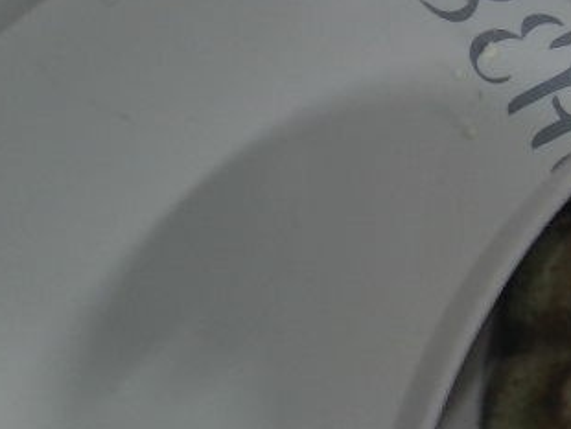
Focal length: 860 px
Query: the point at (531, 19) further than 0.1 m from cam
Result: yep
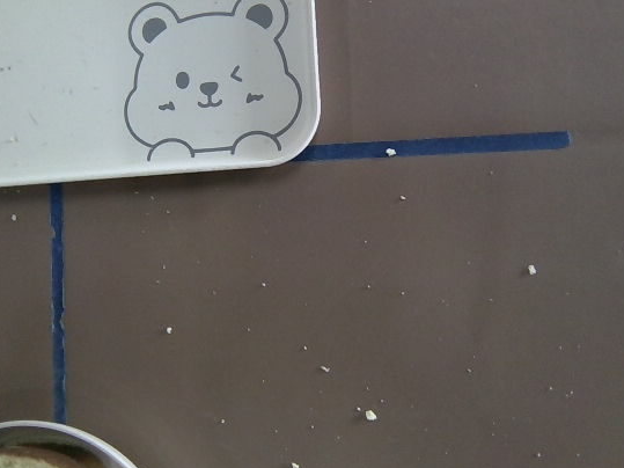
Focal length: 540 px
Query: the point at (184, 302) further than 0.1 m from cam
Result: yep
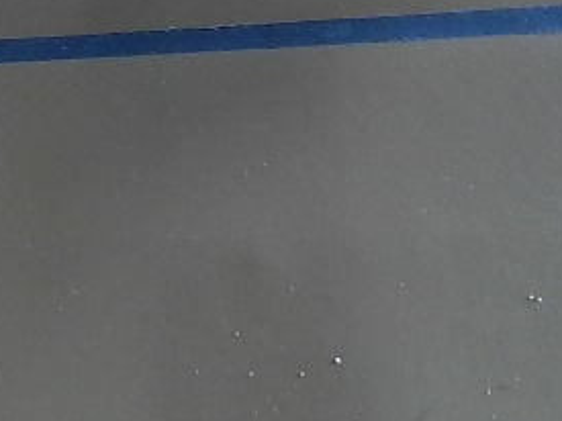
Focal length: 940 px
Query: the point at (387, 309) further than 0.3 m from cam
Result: yep
